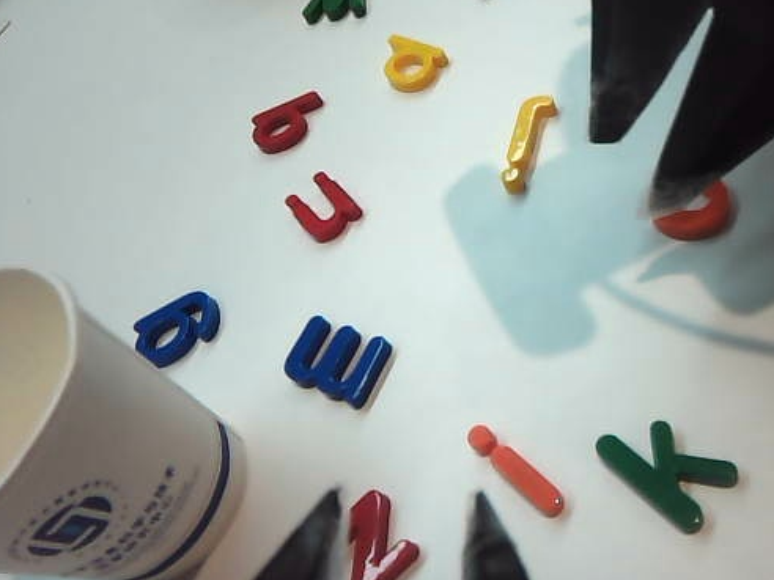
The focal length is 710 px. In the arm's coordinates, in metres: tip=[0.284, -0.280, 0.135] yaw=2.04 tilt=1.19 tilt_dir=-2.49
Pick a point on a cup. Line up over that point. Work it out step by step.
Cup: pixel (99, 475)
Going straight down, the gripper lands: below the image
Gap right in the image ≈ -0.099 m
Gap up in the image ≈ 0.026 m
Image right, in the arm's axes = (cos(yaw), sin(yaw)) = (cos(2.04), sin(2.04)) = (-0.452, 0.892)
Image up, in the arm's axes = (-sin(yaw), cos(yaw)) = (-0.892, -0.452)
Move = gap right × image right + gap up × image up = -0.099 × (-0.452, 0.892) + 0.026 × (-0.892, -0.452) = (0.022, -0.100) m
Target = tip + move = (0.284, -0.280) + (0.022, -0.100) = (0.306, -0.380) m
Length of the move = √(0.022² + (-0.100)²) = 0.102 m
Lined up already (within 0.02 m)? 0.102 ≥ 0.02, so no
